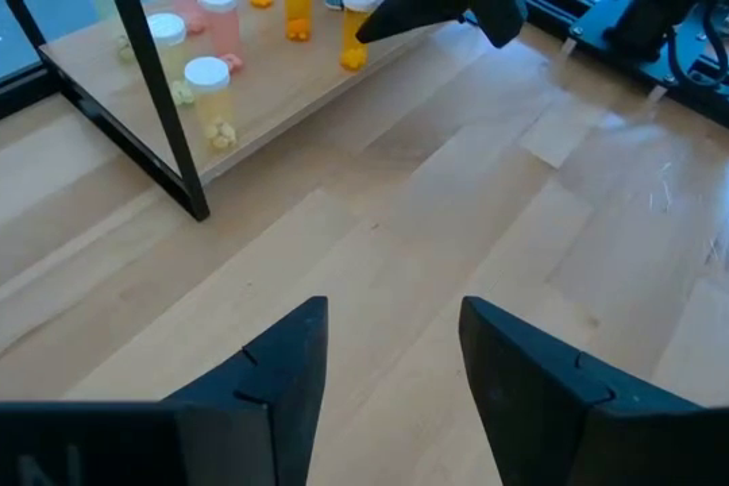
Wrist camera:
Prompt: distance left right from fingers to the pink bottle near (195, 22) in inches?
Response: Probably 5.7 inches left.

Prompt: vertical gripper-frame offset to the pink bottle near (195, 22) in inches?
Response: I'd say 4.3 inches up.

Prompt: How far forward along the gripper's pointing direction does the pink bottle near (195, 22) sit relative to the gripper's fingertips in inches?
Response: 12.7 inches more.

